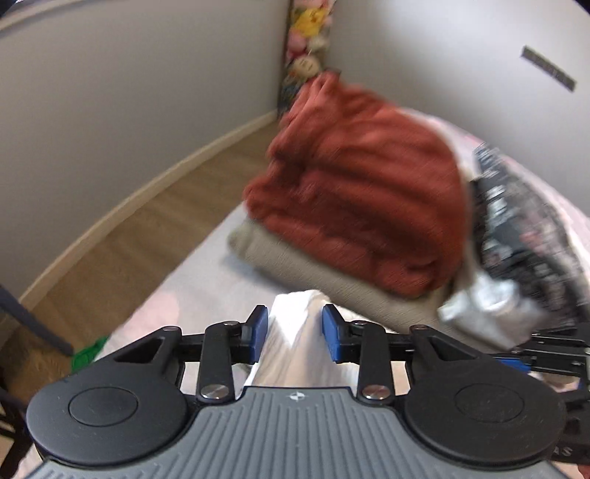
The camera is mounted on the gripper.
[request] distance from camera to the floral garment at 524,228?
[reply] About 17.5 centimeters.
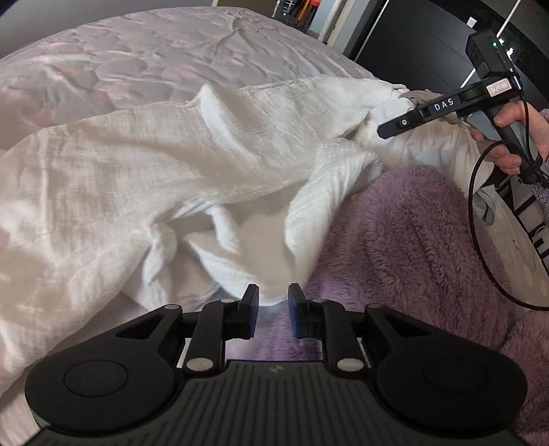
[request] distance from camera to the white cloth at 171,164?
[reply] About 26.1 centimeters.
